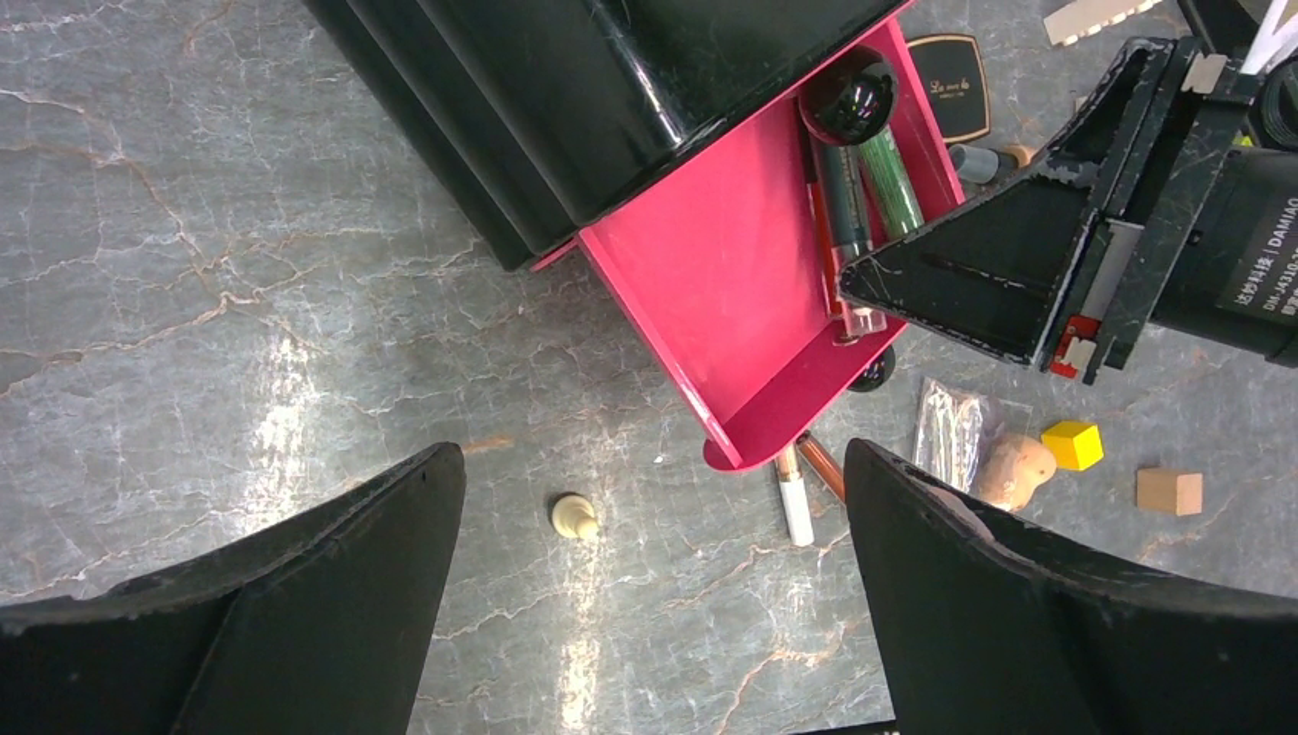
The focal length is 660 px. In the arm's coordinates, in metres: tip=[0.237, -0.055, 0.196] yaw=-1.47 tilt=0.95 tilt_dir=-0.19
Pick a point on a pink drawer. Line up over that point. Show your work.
Pink drawer: at (704, 259)
Going straight down, the gripper lands at: (510, 412)
Gap right in the picture ≈ 0.071 m
Gap up in the picture ≈ 0.067 m
Picture right, in the arm's axes = (cos(yaw), sin(yaw)) = (cos(-1.47), sin(-1.47)) = (0.101, -0.995)
Picture up, in the arm's axes = (-sin(yaw), cos(yaw)) = (0.995, 0.101)
Move = gap right × picture right + gap up × picture up = 0.071 × (0.101, -0.995) + 0.067 × (0.995, 0.101) = (0.074, -0.064) m
Goal = tip + move = (0.237, -0.055) + (0.074, -0.064) = (0.311, -0.119) m
Length of the move = √(0.074² + (-0.064)²) = 0.098 m
Lined up before moving (within 0.02 m)? 0.098 ≥ 0.02, so no
